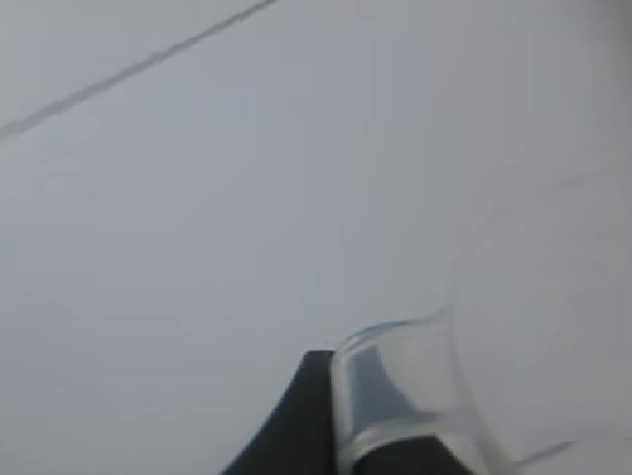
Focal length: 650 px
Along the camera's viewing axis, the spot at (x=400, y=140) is 18 in out.
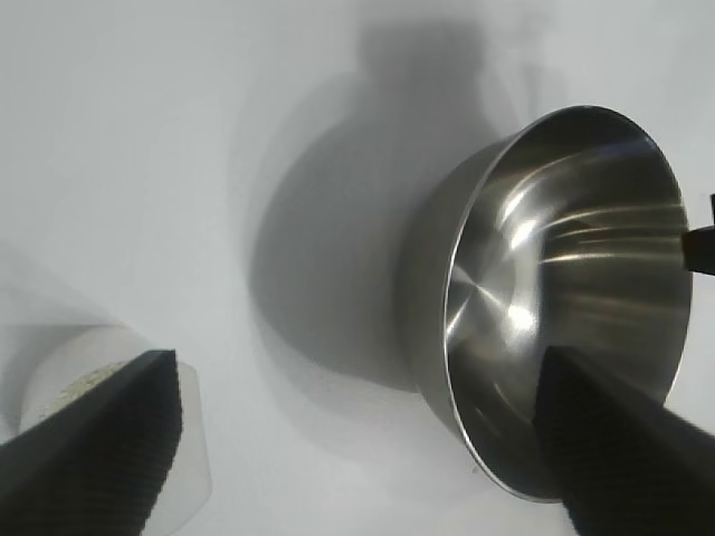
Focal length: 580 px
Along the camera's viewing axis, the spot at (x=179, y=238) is 12 in out.
